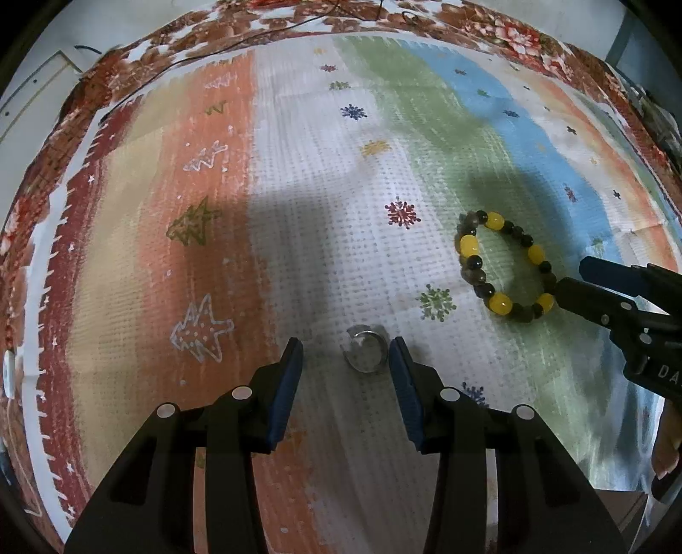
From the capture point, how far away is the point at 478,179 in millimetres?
174

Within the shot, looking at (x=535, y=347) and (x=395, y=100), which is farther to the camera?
(x=395, y=100)

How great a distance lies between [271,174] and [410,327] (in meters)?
0.132

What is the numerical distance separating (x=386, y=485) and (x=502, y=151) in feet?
0.881

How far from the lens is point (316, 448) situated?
107 millimetres

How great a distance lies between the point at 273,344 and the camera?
4.94 inches

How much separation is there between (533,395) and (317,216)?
0.171 metres

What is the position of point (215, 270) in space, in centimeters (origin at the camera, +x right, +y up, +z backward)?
(-7.4, 0.6, -13.7)

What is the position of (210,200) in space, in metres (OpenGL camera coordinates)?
(-0.091, 0.054, -0.154)

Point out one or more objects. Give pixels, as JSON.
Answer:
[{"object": "bracelet", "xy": [504, 266]}, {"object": "small silver ring", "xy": [366, 353]}, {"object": "thin dark cable", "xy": [221, 51]}]

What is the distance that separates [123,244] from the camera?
0.471ft

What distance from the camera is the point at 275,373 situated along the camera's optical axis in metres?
0.092

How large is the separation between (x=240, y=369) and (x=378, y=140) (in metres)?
0.182

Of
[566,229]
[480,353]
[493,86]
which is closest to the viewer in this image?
[480,353]

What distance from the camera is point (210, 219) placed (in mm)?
148

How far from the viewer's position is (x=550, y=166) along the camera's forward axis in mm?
188

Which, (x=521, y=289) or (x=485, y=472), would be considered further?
(x=521, y=289)

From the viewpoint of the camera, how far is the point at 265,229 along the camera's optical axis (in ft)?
0.481
